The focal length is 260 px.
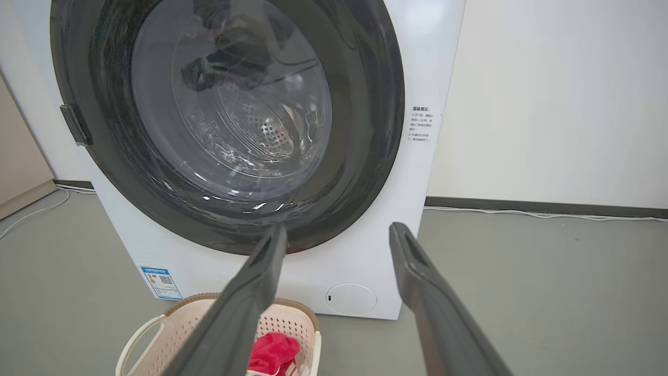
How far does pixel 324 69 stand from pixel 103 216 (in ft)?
3.796

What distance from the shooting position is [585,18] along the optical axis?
653 millimetres

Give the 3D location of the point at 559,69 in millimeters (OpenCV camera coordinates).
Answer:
(673, -412, 734)

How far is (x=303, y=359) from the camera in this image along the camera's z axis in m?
0.482

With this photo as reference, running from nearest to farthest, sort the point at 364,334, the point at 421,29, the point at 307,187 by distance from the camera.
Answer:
the point at 421,29 → the point at 307,187 → the point at 364,334

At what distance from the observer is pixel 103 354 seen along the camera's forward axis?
540 millimetres

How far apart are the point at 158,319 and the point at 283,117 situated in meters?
0.416

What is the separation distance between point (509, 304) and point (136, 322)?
3.036ft

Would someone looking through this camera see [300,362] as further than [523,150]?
No

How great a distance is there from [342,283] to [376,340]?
15.7 centimetres

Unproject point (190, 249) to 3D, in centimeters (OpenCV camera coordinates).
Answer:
(-30.2, 8.7, 53.7)

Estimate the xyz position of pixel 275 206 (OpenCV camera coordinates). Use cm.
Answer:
(-10.4, -0.3, 45.4)

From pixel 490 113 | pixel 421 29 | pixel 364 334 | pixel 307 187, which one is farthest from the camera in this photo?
pixel 490 113

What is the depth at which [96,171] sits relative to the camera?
0.459m

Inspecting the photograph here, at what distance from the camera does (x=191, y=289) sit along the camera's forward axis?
605 millimetres

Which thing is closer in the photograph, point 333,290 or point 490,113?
point 333,290

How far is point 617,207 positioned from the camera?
945mm

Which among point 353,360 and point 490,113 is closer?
point 353,360

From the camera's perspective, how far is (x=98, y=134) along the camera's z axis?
1.300 feet

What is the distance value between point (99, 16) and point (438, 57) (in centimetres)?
44.8

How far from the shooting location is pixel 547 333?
56.8 centimetres

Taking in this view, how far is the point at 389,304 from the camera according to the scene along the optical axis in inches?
22.57

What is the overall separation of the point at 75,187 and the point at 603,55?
212.0 centimetres
